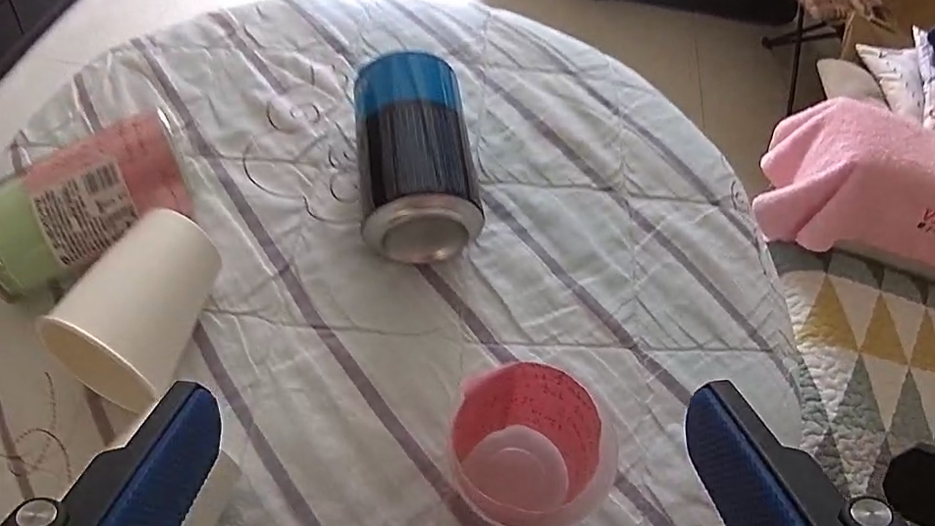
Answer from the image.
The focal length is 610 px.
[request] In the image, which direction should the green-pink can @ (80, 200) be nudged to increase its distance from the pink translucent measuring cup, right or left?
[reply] left
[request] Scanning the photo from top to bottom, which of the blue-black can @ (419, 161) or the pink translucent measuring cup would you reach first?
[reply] the blue-black can
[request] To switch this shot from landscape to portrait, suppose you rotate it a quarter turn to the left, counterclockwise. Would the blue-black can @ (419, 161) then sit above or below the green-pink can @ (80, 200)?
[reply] above
